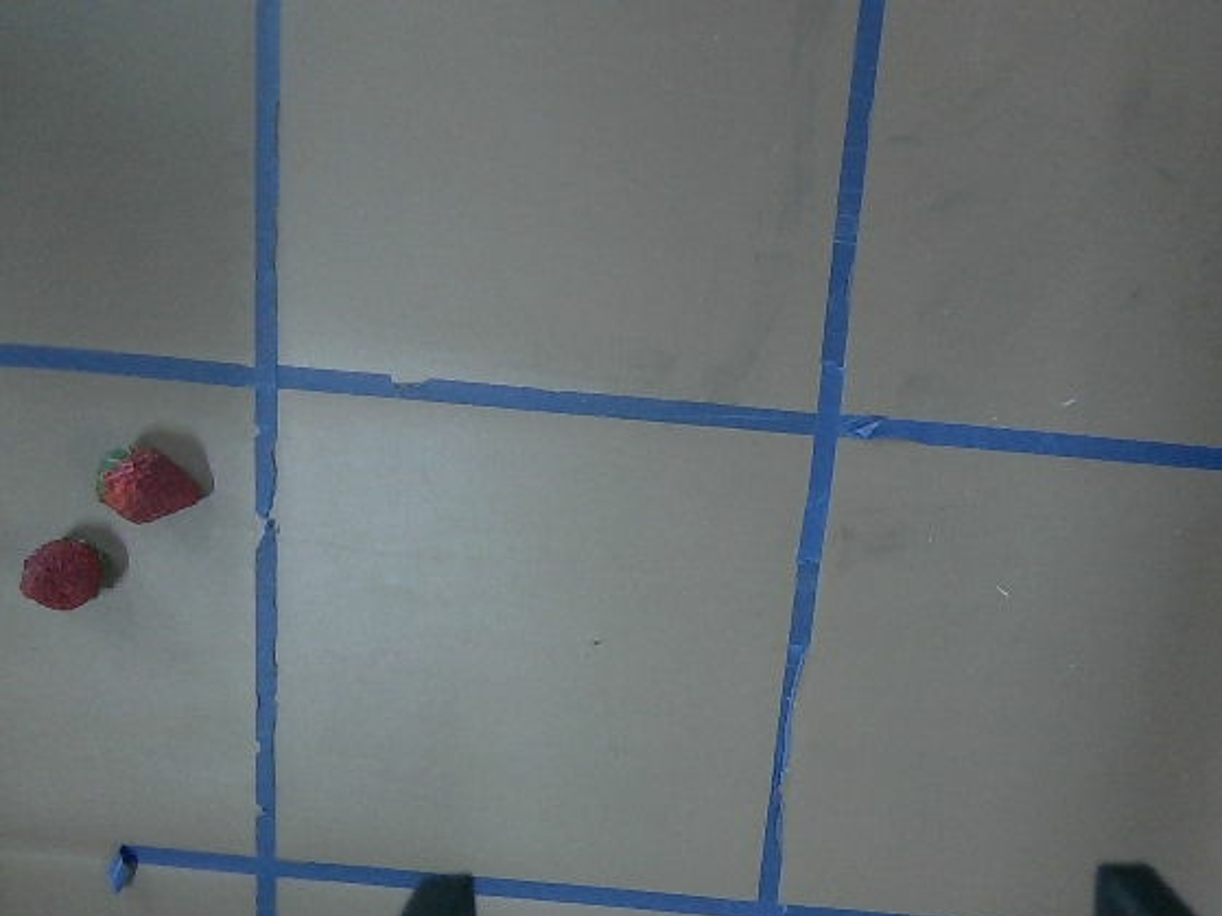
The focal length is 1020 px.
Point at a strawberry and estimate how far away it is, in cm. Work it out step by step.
Position in the image: (143, 486)
Edge pixels: (150, 449), (150, 521)
Size in pixels = 521 − 449 = 72 px
Actual size ≈ 3.0 cm
Depth = focal length × actual size ÷ size in pixels = 1020 × 3.0 ÷ 72 = 42.5 cm
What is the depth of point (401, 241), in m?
0.423
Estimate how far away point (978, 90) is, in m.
0.406
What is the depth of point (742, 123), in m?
0.411
